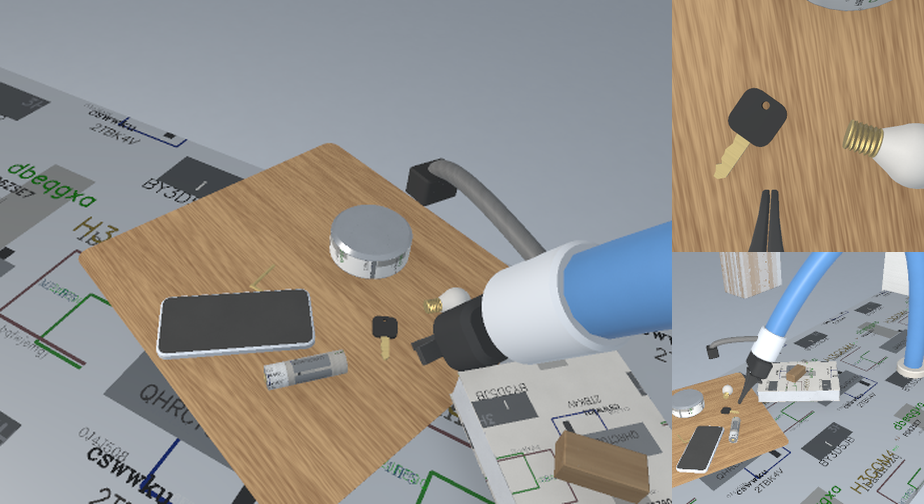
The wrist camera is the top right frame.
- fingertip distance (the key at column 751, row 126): 33 millimeters
